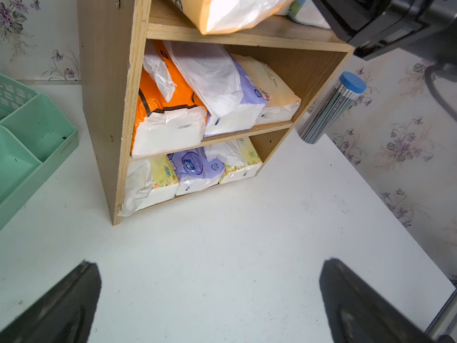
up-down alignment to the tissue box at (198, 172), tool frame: 6.2 inches down.
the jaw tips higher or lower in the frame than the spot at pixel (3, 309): Higher.
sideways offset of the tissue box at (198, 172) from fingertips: 1.0 inches to the left.
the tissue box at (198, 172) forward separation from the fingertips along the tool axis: 11.6 inches.
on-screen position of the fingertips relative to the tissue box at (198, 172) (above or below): Below.
